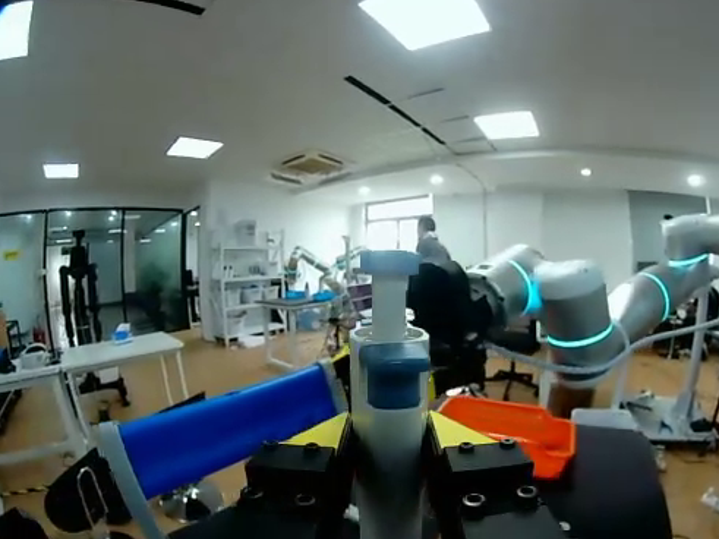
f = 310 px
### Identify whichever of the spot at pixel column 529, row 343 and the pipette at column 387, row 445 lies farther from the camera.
spot at pixel column 529, row 343

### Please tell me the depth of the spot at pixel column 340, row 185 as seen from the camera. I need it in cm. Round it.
501

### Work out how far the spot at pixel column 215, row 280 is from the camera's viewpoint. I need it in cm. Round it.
440

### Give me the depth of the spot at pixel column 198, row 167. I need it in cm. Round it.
387

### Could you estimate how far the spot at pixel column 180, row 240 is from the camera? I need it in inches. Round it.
206

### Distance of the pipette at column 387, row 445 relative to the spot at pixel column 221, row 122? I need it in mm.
3336

